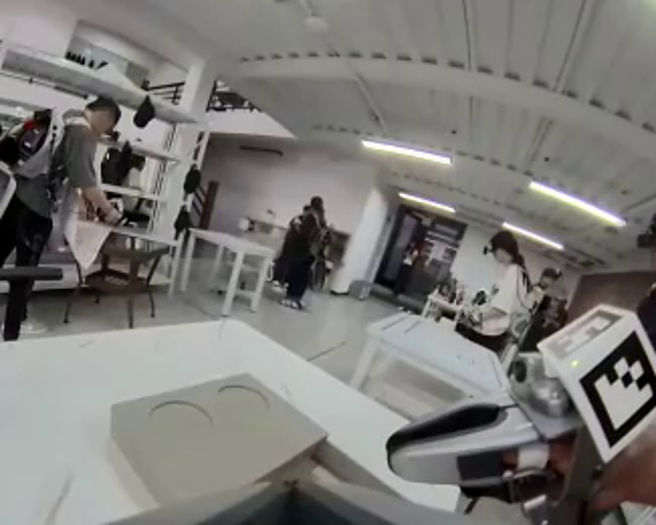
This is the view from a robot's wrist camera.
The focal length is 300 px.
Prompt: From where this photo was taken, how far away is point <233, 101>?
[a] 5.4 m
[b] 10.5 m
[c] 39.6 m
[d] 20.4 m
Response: [a] 5.4 m

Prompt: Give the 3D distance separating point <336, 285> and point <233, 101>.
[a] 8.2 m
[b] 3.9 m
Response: [b] 3.9 m

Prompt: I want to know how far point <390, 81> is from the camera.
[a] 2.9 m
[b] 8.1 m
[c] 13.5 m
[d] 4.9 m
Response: [a] 2.9 m

